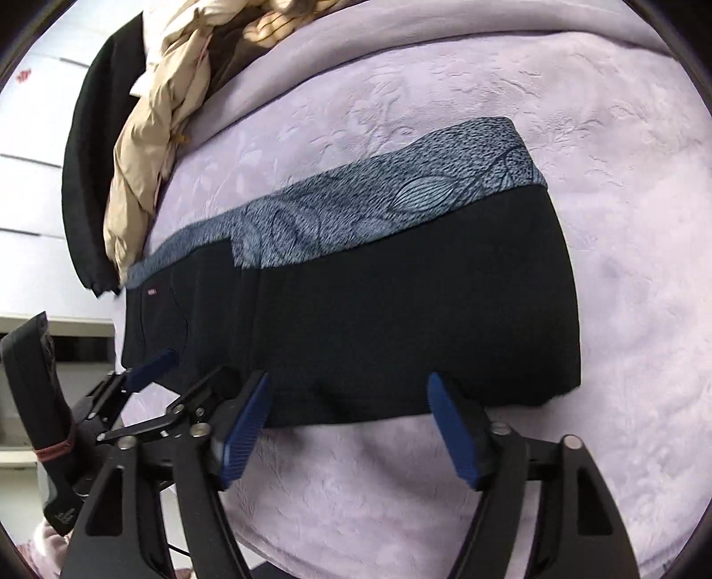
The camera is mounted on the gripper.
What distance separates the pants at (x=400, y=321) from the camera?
13.9 cm

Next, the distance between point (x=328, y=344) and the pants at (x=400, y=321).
4.5 cm

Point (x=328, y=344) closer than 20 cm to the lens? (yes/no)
yes

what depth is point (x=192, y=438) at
6.7 cm

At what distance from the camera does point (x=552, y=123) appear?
12.3 cm

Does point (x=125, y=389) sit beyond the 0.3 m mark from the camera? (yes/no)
no

